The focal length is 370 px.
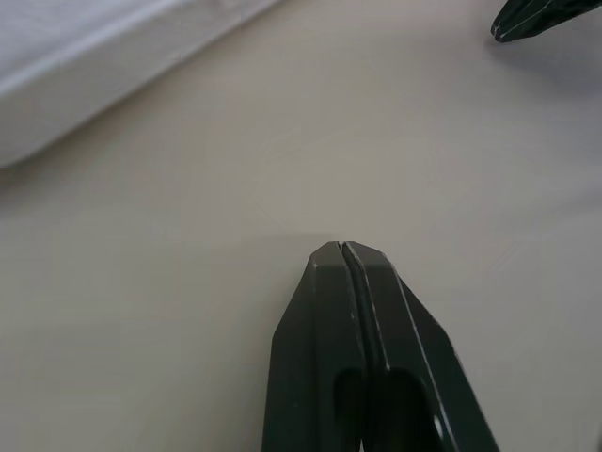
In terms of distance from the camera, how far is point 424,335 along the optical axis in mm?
62

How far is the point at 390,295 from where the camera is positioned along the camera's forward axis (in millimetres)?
67

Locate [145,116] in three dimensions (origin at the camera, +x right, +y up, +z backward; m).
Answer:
(-0.043, 0.031, -0.103)

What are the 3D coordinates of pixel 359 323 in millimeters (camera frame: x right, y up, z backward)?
(10, -16, -63)

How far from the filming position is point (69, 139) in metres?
0.095

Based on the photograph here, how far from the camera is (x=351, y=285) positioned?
0.070 m

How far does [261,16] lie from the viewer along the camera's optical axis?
0.126 m

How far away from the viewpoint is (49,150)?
0.094 m

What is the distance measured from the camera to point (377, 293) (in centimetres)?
6.7

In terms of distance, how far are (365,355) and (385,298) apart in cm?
1.1

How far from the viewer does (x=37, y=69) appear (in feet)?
0.275

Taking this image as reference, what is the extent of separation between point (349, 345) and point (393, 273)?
0.019 meters

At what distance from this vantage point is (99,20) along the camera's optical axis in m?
0.095

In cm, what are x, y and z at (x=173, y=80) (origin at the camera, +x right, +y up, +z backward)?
(-3.7, 4.3, -10.8)

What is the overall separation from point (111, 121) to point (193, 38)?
0.037m
